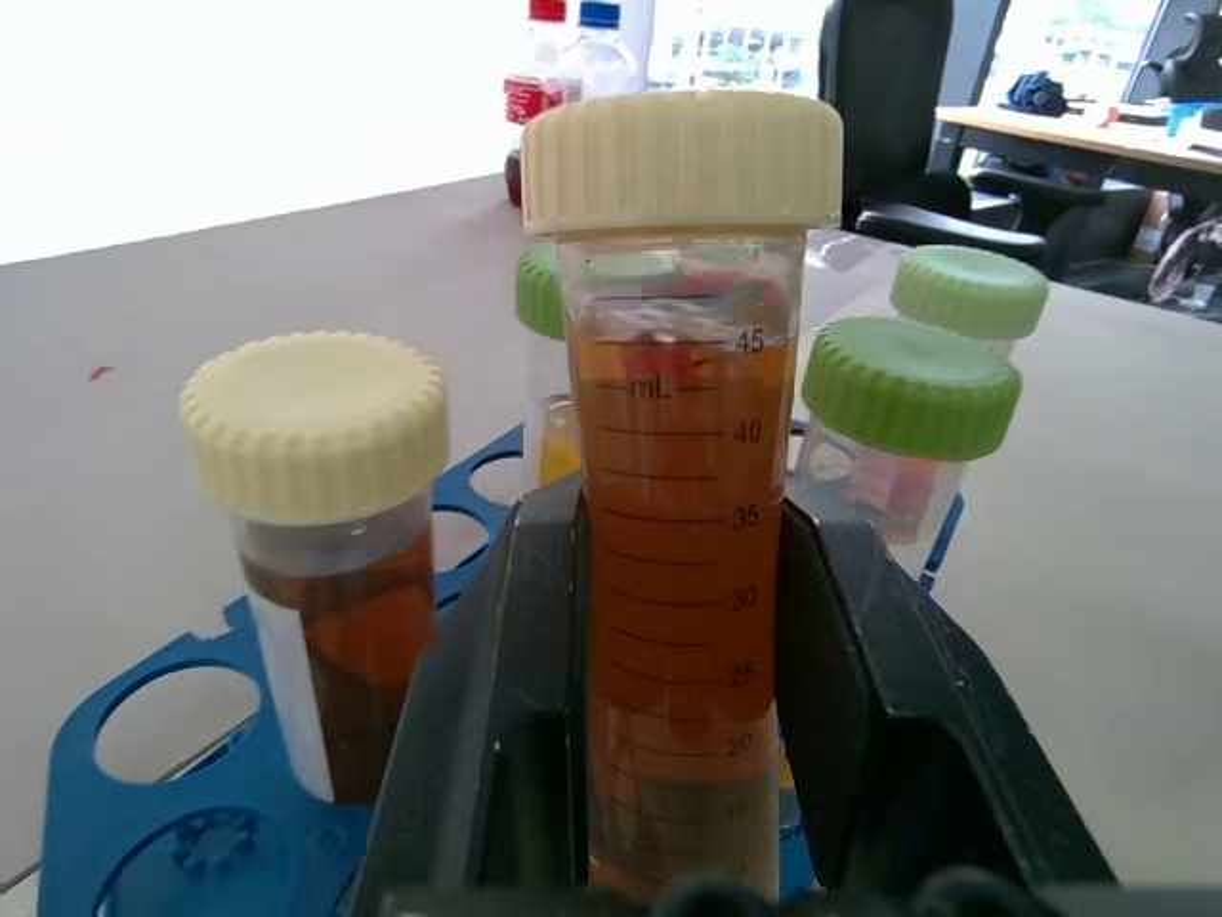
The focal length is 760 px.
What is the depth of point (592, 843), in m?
0.100
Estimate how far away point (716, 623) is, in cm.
8.3
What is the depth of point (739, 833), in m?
0.094
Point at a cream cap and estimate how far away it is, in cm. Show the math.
Pixel: (319, 428)
Edge pixels: (190, 439), (445, 418)
Apparent size = √((445 − 190)² + (439 − 418)²) = 256 px
True size ≈ 3.3 cm
Distance from the camera = focal length × true size / apparent size = 760 × 3.3 / 256 = 9.8 cm
